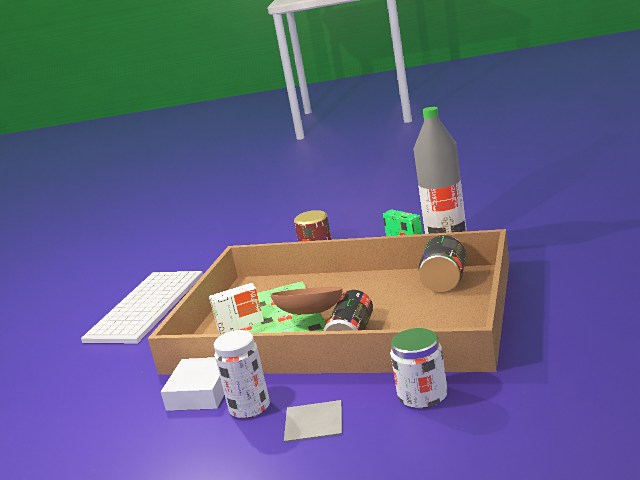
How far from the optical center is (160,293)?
1.750m

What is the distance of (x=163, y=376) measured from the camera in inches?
56.91

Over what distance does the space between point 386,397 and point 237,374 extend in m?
0.235

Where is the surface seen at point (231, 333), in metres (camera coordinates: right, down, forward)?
(-0.140, 0.148, 1.273)

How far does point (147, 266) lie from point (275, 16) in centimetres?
111.2

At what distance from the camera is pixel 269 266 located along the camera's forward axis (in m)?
1.761

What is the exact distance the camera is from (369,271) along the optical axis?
66.88 inches

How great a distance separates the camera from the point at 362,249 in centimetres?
168.5

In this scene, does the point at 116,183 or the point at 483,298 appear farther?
the point at 116,183

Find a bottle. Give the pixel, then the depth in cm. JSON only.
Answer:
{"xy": [439, 177], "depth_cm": 163.6}

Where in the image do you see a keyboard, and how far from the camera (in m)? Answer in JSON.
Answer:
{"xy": [142, 308], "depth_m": 1.693}

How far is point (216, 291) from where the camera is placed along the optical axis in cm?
168.4

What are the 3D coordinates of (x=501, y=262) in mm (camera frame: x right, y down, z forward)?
(329, 41, 1463)

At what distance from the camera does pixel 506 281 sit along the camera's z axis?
60.57 inches

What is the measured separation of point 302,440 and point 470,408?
253mm

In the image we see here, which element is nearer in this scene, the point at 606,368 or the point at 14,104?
the point at 606,368

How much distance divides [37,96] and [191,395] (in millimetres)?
2933

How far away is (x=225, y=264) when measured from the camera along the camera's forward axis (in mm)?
1735
